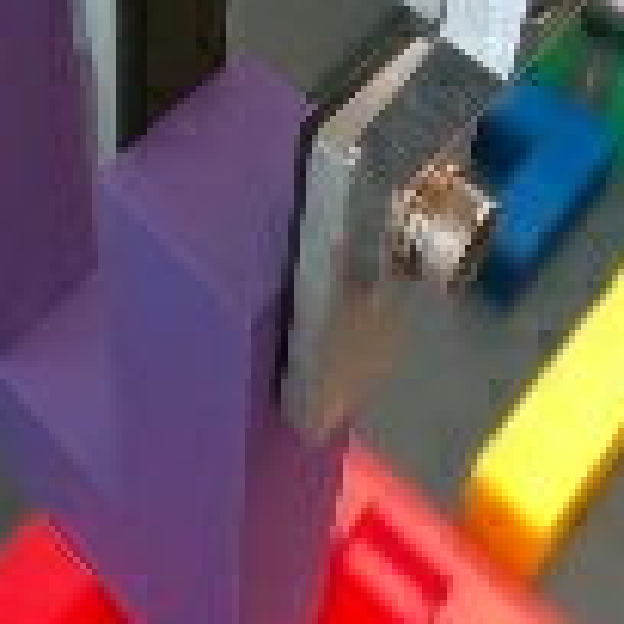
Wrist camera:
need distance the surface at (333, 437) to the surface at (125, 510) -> Just about 1.8 inches.
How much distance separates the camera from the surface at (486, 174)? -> 22.9 inches.
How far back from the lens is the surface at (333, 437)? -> Approximately 6.8 inches.
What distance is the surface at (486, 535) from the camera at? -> That's 17.1 inches.
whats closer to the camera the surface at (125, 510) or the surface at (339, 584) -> The closer one is the surface at (125, 510).
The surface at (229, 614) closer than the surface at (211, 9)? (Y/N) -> N
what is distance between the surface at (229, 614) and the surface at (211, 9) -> Somewhere around 3.1 inches.
